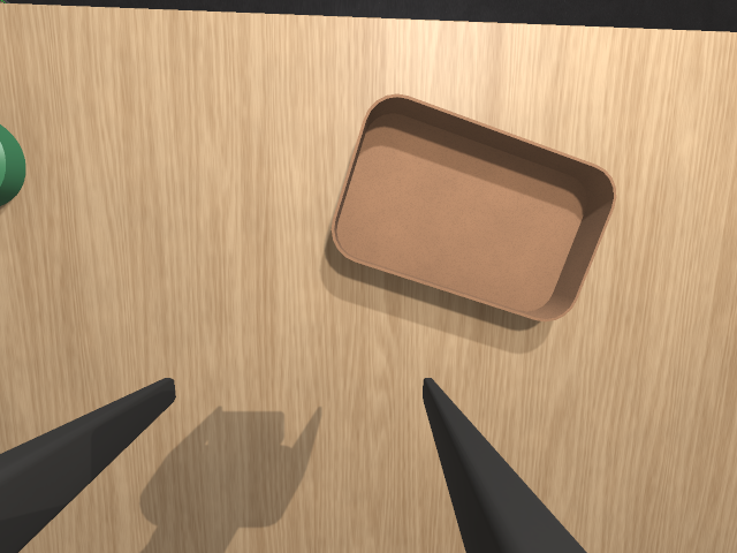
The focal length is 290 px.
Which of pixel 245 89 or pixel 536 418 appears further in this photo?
pixel 536 418

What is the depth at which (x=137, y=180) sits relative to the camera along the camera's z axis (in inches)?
11.82

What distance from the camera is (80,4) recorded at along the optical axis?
107.5cm

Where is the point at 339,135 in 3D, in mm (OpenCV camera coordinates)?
(-30, -145, 302)

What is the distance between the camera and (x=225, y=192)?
0.999 ft

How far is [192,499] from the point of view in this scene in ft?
1.12

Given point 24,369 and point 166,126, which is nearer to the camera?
point 166,126

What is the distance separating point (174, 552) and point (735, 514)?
0.69 m

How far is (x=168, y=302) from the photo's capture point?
1.034 feet

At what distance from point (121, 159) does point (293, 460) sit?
0.37 m

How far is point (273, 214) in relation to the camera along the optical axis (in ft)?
1.01

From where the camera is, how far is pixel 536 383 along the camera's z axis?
0.34 metres

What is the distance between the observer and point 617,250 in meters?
0.33

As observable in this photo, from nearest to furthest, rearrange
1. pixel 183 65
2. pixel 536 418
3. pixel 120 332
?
pixel 183 65, pixel 120 332, pixel 536 418

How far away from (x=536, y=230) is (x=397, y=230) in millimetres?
150

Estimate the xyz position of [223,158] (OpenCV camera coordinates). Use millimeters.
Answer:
(-148, -121, 301)

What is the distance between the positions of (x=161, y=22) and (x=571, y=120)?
0.42 metres
